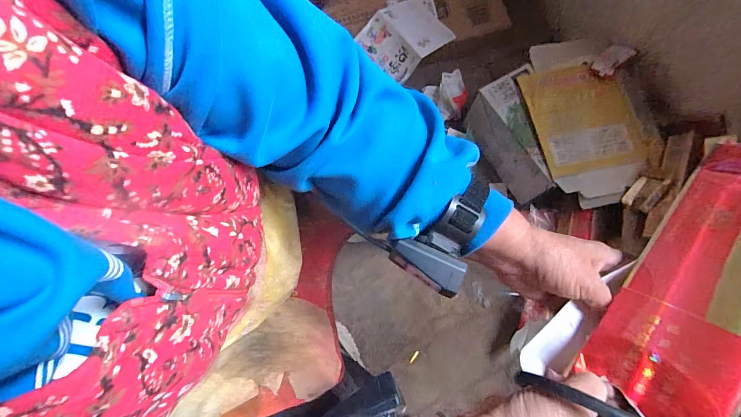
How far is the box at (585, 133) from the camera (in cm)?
76.2
